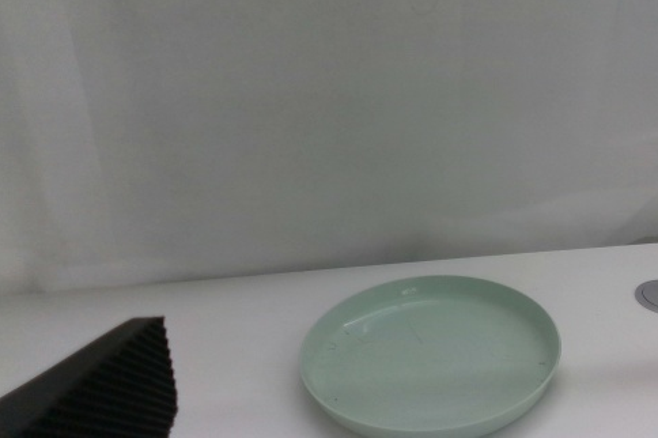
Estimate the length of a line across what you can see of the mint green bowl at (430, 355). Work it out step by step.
Physical span ≈ 18.3 cm
Edges: (301, 357), (559, 357)
Apparent span = 559 - 301 = 258 px
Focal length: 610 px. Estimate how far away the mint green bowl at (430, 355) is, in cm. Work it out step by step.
Depth = focal length * physical span / apparent span = 610 * 18.3 / 258 = 43.3 cm
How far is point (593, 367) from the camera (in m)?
0.424
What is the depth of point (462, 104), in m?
0.577
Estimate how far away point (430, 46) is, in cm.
55.5
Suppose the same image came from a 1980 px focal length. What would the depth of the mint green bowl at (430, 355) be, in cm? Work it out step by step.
Depth = focal length * physical span / apparent span = 1980 * 18.3 / 258 = 140.4 cm
